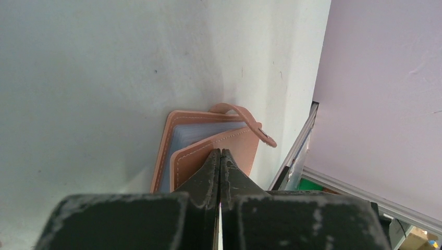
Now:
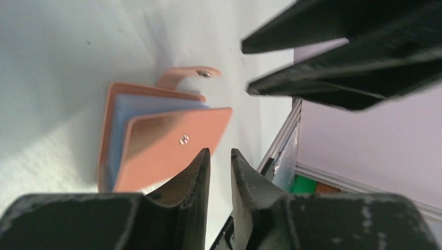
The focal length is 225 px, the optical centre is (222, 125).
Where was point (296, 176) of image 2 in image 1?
[302, 180]
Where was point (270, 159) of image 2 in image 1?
[285, 167]
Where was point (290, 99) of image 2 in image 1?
[309, 105]
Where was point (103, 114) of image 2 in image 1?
[159, 146]
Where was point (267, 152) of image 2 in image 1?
[284, 160]
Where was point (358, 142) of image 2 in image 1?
[371, 152]
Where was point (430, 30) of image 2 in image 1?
out of view
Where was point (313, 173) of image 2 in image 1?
[320, 179]
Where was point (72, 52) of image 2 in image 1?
[140, 83]
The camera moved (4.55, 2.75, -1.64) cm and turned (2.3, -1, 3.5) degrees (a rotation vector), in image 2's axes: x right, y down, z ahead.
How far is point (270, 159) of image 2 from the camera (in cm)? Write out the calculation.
Same point in image 1: (285, 167)
Lens distortion: small
Corrected for the turn = (285, 167) rotated by (-2.3, 1, -3.5) degrees = (293, 173)
Disparity in x = 293 - 270 = 23 px
Pixels from centre = 293 - 222 = 71 px
Depth = (focal length * move right - pixels from centre * move ahead) / disparity = (225 * 4.55 - 71 * (-1.64)) / 23 = (1023.75 - (-116.44)) / 23 = 1140.19 / 23 = 49.6 cm
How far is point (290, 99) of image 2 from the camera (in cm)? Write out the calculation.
Same point in image 1: (309, 105)
Lens distortion: small
Corrected for the turn = (309, 105) rotated by (-2.3, 1, -3.5) degrees = (312, 109)
Disparity in x = 312 - 290 = 22 px
Pixels from centre = 312 - 222 = 90 px
Depth = (focal length * move right - pixels from centre * move ahead) / disparity = (225 * 4.55 - 90 * (-1.64)) / 22 = (1023.75 - (-147.6)) / 22 = 1171.35 / 22 = 53.2 cm
